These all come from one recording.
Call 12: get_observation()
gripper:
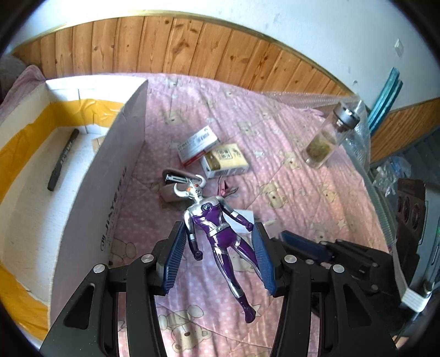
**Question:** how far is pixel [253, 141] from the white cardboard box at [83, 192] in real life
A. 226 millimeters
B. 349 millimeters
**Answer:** B

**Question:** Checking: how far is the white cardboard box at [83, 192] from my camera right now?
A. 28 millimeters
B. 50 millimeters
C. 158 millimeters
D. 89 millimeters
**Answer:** D

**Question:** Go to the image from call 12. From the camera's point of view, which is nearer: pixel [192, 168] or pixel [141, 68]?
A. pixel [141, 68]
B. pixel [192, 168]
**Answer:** B

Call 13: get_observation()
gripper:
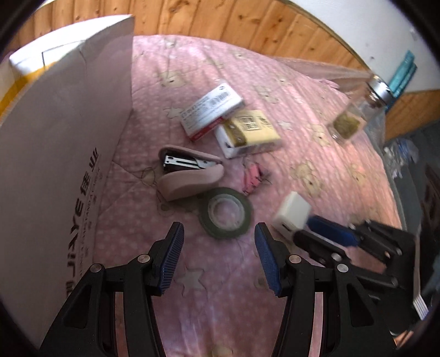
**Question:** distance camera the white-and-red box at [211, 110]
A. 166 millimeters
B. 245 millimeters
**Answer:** A

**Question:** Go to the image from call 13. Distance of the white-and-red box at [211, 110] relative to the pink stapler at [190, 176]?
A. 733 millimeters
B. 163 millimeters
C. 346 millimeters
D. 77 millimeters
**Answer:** D

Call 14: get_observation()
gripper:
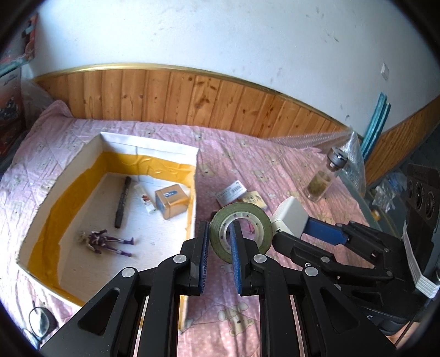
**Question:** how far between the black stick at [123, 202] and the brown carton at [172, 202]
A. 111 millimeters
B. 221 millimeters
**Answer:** A

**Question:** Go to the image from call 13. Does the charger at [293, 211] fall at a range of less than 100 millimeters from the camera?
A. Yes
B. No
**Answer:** B

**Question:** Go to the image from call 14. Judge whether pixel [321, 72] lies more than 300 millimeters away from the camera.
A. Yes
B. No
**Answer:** A

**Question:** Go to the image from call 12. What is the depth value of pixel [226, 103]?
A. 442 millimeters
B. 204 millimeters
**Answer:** A

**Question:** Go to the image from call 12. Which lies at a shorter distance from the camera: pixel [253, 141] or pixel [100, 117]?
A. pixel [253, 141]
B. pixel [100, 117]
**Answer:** B

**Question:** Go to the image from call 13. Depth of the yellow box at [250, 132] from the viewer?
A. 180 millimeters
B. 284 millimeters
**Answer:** A

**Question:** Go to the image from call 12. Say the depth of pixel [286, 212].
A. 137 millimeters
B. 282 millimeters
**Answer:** B

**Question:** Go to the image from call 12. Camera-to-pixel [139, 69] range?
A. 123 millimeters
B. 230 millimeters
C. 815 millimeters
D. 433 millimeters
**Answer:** D

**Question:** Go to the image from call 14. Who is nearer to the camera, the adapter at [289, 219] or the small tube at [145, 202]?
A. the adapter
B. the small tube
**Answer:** A

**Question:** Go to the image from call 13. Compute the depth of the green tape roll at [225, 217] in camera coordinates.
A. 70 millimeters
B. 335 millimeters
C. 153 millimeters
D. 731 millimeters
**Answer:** C

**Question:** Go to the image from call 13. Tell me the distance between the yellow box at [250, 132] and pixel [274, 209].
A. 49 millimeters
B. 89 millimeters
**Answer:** B

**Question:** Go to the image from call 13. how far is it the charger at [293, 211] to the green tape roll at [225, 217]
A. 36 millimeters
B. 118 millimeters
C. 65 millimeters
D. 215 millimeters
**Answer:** C

